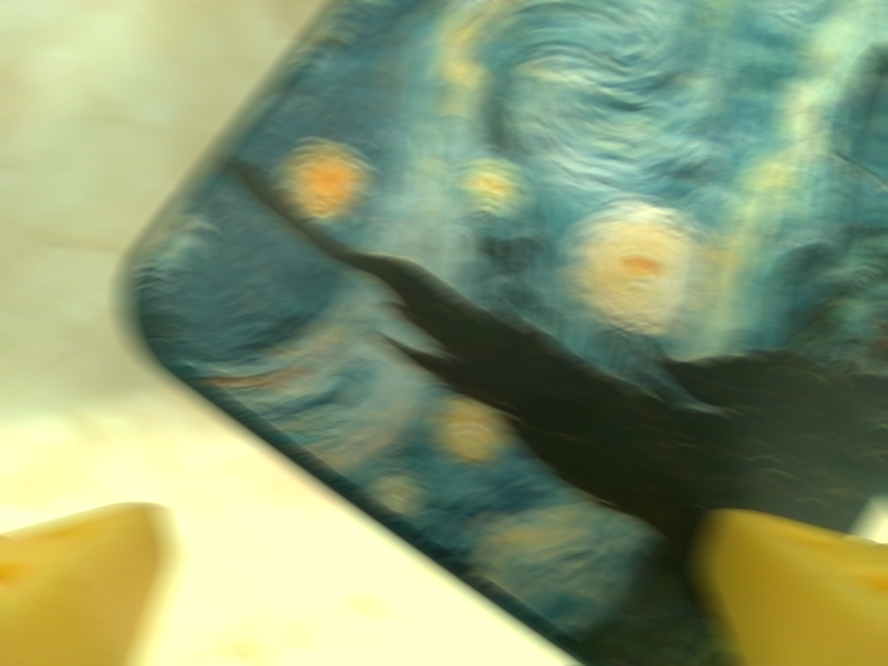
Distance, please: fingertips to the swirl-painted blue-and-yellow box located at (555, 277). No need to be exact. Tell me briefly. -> 5 centimeters away.
